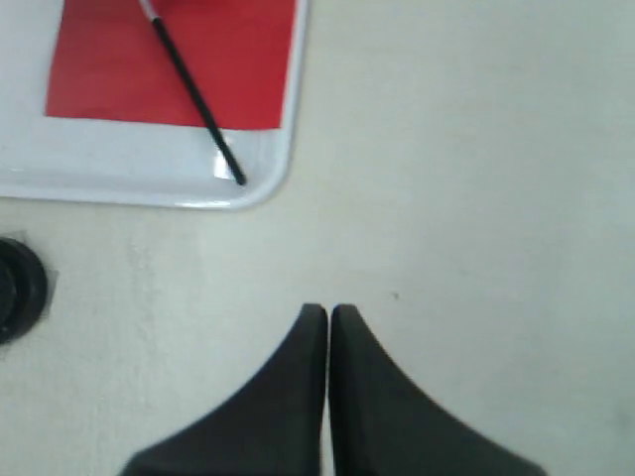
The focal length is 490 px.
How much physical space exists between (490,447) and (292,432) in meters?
0.025

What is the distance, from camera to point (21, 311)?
0.885 ft

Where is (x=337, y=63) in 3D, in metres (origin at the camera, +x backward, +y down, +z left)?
(-0.303, -0.095, -0.013)

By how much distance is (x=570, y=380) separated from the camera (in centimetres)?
28.8

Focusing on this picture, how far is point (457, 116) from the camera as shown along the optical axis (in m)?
0.302

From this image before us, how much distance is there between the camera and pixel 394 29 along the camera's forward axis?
0.305m

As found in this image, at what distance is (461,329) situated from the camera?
0.290 metres

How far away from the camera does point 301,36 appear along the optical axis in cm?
29.8

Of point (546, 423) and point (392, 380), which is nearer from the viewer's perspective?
point (392, 380)

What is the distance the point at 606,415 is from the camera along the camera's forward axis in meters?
0.287

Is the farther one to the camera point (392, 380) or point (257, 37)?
point (257, 37)

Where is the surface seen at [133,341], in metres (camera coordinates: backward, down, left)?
(-0.286, 0.072, 0.106)

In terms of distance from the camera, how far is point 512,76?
30.5 cm

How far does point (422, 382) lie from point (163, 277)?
0.537 feet

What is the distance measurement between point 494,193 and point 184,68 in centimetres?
20.1

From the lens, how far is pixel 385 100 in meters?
0.302

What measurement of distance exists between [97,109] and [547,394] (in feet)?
1.026

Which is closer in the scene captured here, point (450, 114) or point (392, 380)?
point (392, 380)

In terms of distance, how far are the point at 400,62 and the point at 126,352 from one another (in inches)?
9.39

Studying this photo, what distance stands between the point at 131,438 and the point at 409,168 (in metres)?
0.226

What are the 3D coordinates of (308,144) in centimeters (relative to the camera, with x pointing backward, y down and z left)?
(-29.9, -4.5, 0.5)
